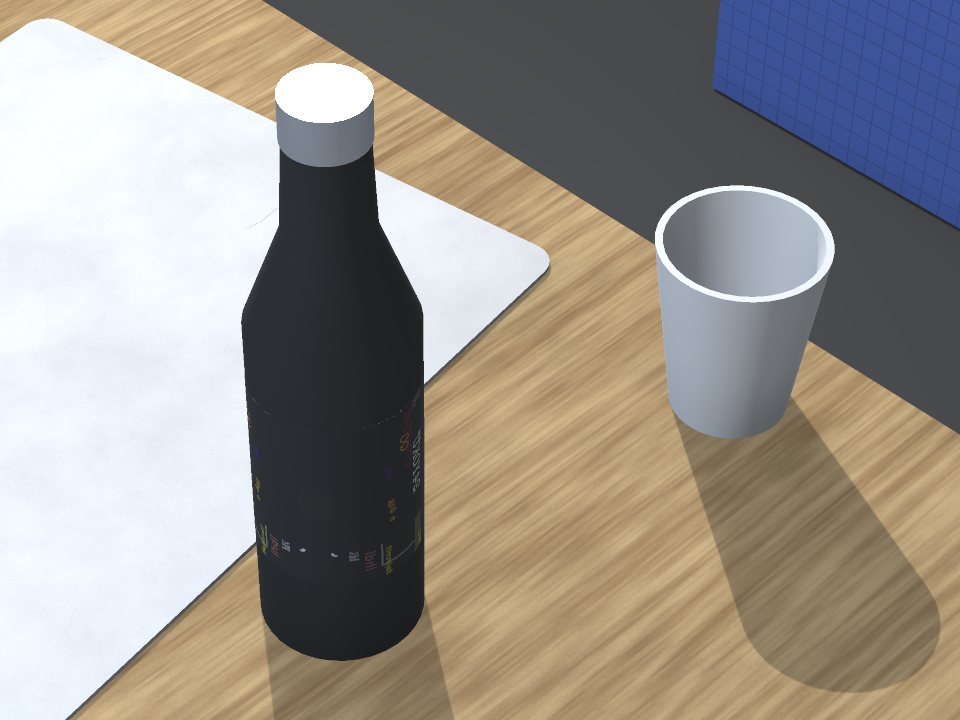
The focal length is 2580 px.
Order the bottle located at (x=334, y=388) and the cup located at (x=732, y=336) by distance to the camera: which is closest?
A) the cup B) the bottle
B
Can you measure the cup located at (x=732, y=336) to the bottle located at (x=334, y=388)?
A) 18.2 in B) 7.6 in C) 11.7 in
B
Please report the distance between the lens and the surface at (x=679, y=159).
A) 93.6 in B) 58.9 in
A
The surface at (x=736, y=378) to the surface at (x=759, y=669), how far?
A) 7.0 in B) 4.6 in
B
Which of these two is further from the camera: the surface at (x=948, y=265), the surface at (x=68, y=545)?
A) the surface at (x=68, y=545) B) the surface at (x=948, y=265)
B
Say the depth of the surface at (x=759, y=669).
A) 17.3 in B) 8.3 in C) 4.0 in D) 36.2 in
D
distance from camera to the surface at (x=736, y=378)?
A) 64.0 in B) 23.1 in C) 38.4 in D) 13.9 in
C
